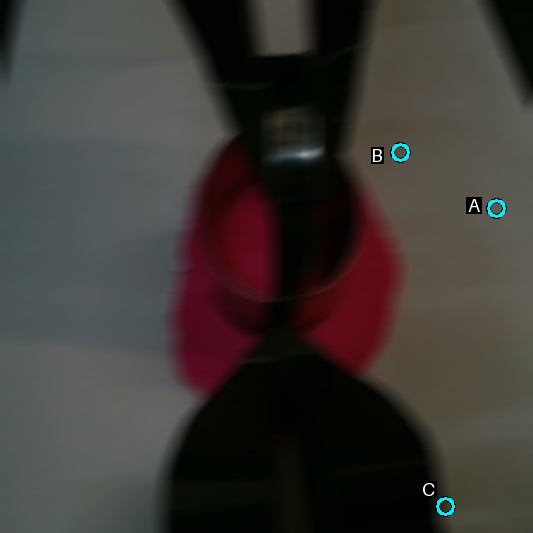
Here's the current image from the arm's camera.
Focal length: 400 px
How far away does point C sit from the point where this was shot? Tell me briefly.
Around 121 mm.
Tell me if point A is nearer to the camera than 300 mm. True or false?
True
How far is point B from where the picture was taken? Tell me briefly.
Roughly 169 mm.
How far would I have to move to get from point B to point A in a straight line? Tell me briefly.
Close to 42 mm.
